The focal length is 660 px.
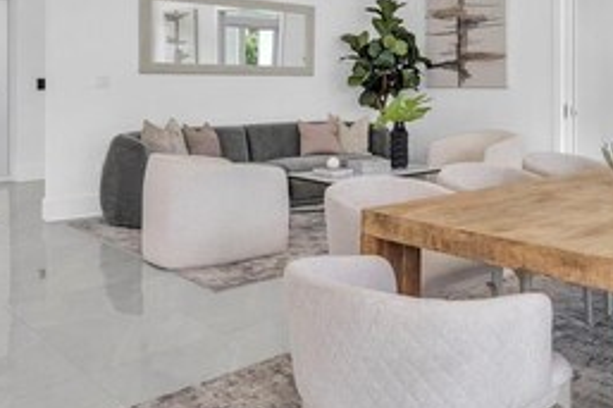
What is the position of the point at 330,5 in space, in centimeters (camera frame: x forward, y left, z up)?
(689, -27, 213)

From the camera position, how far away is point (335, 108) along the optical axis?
722cm

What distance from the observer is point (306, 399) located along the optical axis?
5.13 feet

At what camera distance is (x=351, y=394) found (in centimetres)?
142

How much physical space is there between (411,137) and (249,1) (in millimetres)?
2275

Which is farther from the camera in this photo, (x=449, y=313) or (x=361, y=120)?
(x=361, y=120)

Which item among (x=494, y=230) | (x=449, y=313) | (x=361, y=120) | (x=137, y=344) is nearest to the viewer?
(x=449, y=313)

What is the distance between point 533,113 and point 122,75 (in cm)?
365

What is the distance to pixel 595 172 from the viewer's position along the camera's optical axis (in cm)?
271

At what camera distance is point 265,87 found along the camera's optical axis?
22.1ft

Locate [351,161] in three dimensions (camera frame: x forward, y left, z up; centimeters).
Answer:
(599, -44, 41)

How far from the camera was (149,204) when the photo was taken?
4.30 m

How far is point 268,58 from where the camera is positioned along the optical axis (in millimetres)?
6638

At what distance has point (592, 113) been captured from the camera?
589 centimetres

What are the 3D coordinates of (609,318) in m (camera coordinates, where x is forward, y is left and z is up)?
(2.93, -1.40, -0.53)

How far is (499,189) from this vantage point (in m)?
2.25

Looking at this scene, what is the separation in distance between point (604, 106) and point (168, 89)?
413 centimetres

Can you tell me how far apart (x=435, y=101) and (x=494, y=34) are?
1.08 m

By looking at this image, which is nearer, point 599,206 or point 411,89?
point 599,206

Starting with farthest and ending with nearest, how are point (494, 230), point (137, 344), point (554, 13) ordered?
point (554, 13) > point (137, 344) > point (494, 230)

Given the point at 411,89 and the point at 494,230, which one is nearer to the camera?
the point at 494,230

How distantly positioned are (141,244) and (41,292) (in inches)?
33.4

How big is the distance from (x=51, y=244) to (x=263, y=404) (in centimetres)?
297
